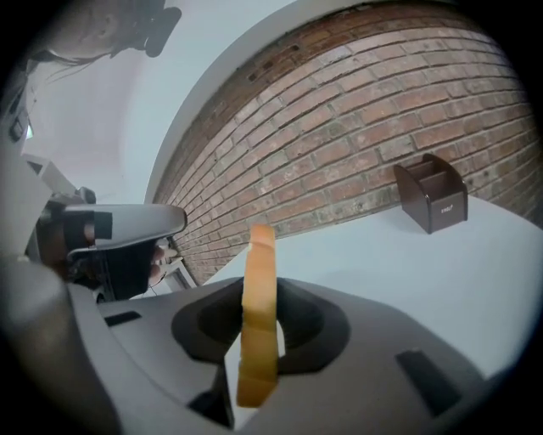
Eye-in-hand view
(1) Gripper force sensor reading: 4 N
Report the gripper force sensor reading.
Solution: The gripper force sensor reads 4 N.
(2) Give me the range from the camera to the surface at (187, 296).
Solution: 0.064 metres.
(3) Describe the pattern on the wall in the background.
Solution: The wall has a brick pattern of reddish-brown bricks separated by lighter mortar lines.
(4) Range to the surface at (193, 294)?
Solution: 0.067 metres.
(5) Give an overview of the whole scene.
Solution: A wrist or gripper camera with a fisheye view looks over a white surface with a brick-patterned wall behind it. A yellow-orange strip-like object is in front of the gripper, and a dark brown compartmented holder sits near the wall on the right. Another piece of robotic or gripper-like equipment is visible on the left.
